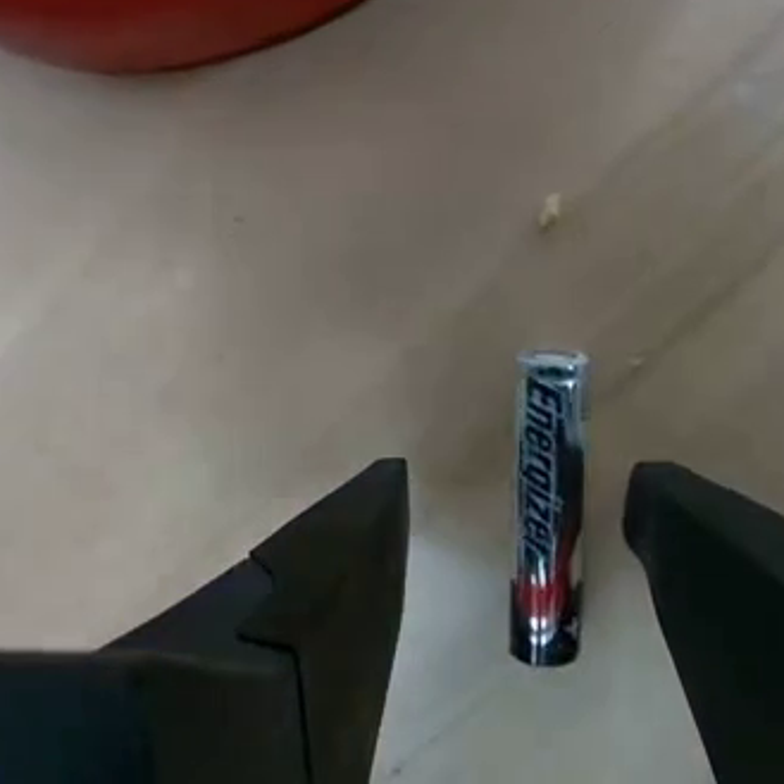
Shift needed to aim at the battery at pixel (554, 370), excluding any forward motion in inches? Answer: right: 0.1in / up: 0.7in
